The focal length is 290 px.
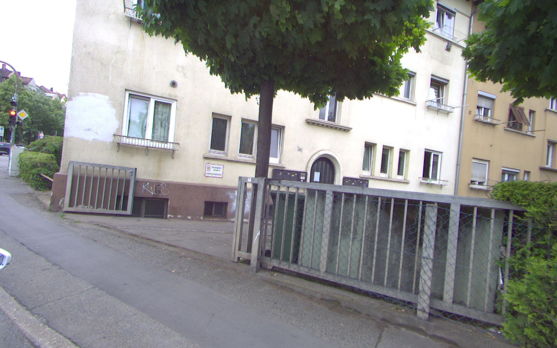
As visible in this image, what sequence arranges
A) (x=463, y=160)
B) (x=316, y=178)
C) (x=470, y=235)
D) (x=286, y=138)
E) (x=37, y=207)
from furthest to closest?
1. (x=463, y=160)
2. (x=316, y=178)
3. (x=286, y=138)
4. (x=37, y=207)
5. (x=470, y=235)

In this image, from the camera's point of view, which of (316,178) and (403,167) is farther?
(403,167)

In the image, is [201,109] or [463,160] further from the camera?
[463,160]

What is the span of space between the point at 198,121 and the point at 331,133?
4330 millimetres

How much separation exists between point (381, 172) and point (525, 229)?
324 inches

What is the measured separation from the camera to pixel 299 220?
13.0ft

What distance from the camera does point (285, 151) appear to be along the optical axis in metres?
8.90

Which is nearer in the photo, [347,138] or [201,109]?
[201,109]

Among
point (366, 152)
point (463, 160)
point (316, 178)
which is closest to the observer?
point (316, 178)

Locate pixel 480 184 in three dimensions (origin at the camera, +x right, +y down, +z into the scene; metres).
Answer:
(8.93, 0.14, 12.71)

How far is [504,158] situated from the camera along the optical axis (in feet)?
44.5

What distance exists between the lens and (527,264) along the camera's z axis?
2504 millimetres

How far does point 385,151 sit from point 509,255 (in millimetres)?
8742

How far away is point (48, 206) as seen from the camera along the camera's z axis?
6.35 meters

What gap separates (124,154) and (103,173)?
2.14ft

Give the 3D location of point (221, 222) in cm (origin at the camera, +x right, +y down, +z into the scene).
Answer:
(-162, 110, 797)

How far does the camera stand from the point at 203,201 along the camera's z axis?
7.81 meters

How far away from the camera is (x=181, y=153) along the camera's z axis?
7609 mm

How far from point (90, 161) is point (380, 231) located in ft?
21.9

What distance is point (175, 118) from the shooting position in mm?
7565

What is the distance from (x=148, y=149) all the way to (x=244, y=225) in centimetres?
318

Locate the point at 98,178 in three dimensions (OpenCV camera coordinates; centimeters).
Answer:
(-428, -7, 675)

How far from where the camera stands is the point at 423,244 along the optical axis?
9.97 feet
